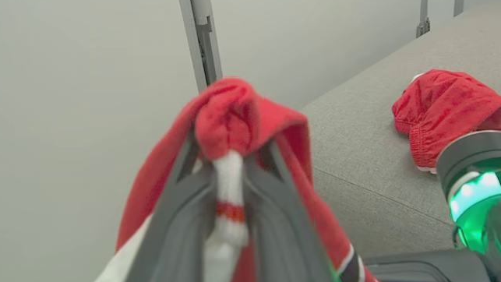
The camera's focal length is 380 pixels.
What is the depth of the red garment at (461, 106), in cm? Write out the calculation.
True span: about 12.6 cm
Edges: (399, 131), (497, 93)
Span in pixels = sqrt((497 - 399)^2 + (131 - 93)^2) = 105 px
Distance = focal length * true span / span in pixels = 380 * 12.6 / 105 = 45.6 cm
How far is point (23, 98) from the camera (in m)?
0.575
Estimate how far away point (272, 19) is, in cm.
92.7
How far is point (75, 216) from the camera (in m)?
0.670
